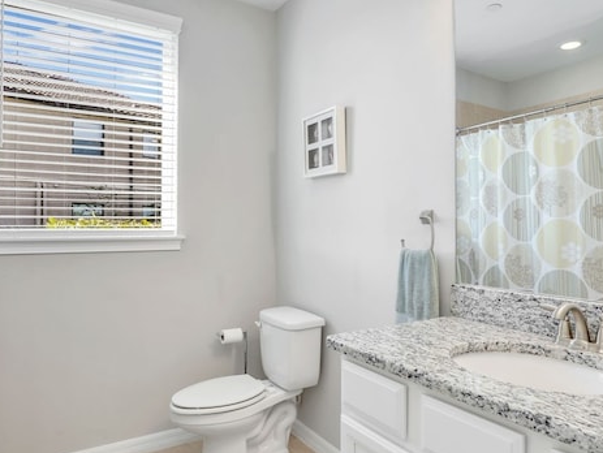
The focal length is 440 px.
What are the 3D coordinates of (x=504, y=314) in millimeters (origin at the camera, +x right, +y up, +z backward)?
(670, -290, -1399)

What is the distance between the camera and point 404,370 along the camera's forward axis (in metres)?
1.06

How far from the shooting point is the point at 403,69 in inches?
72.0

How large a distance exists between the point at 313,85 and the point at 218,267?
1.18m

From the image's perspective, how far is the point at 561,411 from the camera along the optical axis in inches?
30.0

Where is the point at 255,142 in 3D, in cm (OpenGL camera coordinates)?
(-27, 52, -278)

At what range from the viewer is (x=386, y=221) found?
1.93 metres

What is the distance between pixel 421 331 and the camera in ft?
4.54

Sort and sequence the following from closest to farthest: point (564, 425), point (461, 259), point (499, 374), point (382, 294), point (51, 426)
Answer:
1. point (564, 425)
2. point (499, 374)
3. point (461, 259)
4. point (382, 294)
5. point (51, 426)

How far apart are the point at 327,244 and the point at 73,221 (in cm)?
129

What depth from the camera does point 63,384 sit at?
2.33m

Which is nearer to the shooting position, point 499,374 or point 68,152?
point 499,374

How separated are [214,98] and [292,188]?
0.69 meters

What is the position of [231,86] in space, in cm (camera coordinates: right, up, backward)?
(-41, 84, -272)

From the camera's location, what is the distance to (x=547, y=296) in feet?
4.25

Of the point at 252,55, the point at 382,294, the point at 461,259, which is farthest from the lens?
the point at 252,55

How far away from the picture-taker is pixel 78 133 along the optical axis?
240 cm

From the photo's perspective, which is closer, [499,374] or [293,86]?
[499,374]

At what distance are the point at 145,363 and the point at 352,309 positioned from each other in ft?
3.89

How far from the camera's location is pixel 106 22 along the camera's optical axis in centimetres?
244

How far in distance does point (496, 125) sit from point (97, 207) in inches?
78.2

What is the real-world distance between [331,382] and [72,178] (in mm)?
1673

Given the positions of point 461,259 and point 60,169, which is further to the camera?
point 60,169
